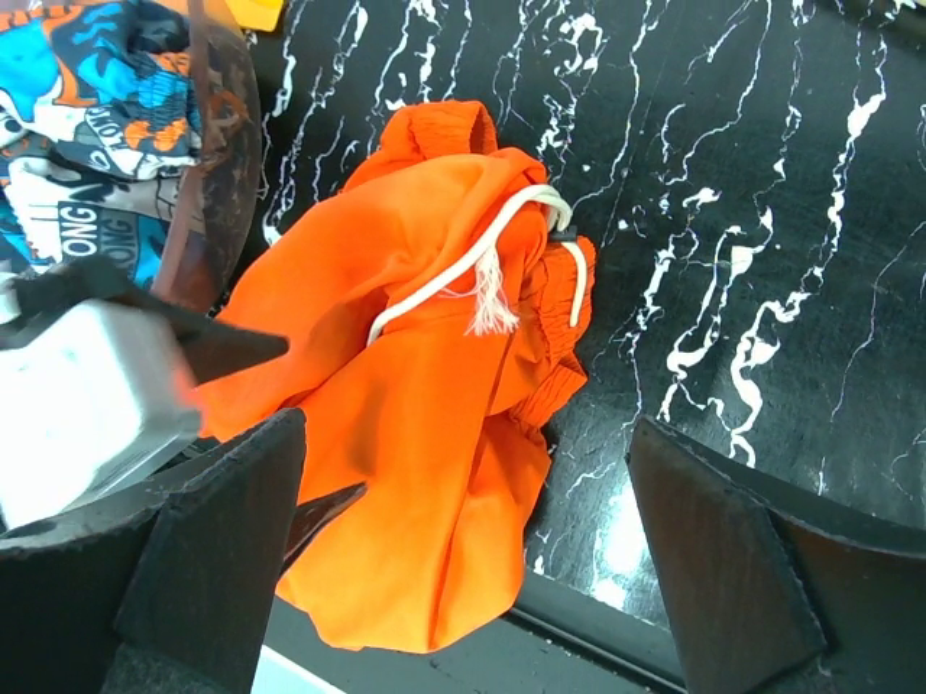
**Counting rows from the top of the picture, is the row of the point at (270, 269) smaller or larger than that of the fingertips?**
The row number is smaller for the point at (270, 269).

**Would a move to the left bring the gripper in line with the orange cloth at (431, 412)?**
yep

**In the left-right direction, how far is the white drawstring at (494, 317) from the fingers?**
My estimate is 14 mm right.

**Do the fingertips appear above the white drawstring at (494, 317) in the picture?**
Nope.

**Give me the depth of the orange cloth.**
Close to 280 mm.

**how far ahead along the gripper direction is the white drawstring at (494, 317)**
102 mm more.

